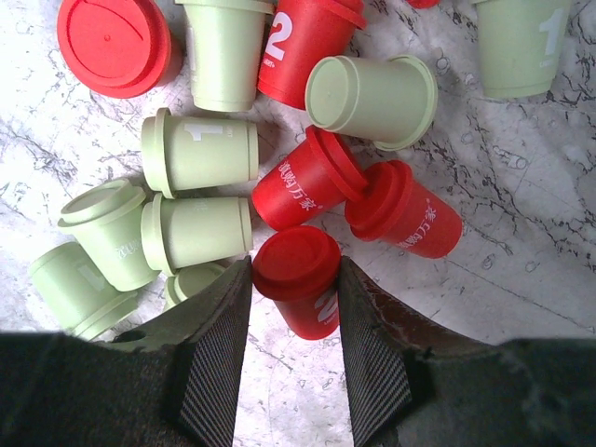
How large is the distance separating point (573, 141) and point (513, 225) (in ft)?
0.15

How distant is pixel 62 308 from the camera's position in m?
0.16

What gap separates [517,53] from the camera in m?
0.13

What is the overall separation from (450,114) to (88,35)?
143 millimetres

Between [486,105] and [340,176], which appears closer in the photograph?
[340,176]

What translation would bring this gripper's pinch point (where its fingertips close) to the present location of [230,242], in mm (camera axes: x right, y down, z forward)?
(-24, -11, 6)

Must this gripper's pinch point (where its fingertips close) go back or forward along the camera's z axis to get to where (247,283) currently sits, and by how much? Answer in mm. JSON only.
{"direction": "back", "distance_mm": 22}

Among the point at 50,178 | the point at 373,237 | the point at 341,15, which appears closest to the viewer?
the point at 341,15

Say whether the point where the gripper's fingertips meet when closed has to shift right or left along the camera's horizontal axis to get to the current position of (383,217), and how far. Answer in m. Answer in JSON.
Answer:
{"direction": "right", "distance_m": 0.038}

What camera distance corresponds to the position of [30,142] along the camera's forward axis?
0.17 metres

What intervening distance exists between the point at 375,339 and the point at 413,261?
0.11m

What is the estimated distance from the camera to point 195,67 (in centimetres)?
13.5

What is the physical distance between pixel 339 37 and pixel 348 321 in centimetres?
9.8

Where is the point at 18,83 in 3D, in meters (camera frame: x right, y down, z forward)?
(-0.124, -0.063, 0.160)

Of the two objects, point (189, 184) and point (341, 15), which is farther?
point (189, 184)

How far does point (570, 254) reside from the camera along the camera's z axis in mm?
181

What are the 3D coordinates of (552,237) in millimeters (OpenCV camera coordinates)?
(125, 6, 178)

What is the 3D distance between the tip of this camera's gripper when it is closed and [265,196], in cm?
3.1

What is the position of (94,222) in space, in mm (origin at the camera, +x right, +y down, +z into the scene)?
(-80, -1, 141)

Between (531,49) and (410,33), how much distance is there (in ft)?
0.15

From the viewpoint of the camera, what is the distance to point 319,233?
143 millimetres

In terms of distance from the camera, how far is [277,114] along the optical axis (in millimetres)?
163

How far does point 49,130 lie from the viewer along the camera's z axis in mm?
165

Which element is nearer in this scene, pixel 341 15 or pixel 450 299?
pixel 341 15

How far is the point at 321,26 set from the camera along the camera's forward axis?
12.6 centimetres

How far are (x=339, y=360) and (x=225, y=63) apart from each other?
15.7 centimetres

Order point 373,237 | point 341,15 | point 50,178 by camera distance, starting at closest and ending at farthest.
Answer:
point 341,15
point 373,237
point 50,178
